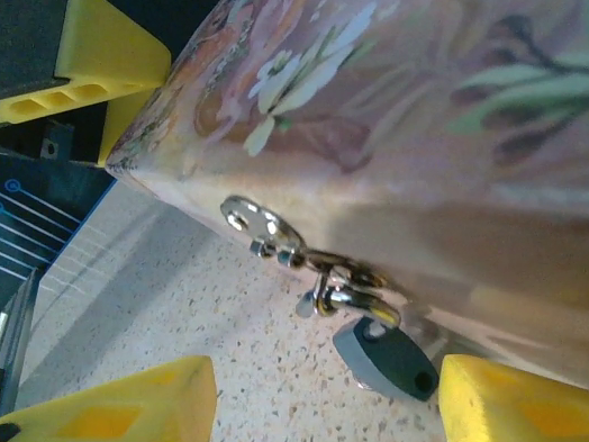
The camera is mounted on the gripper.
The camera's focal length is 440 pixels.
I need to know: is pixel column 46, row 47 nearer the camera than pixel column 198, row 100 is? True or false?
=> false
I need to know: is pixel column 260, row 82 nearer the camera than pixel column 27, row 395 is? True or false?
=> true
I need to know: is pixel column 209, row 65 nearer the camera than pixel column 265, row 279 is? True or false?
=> true
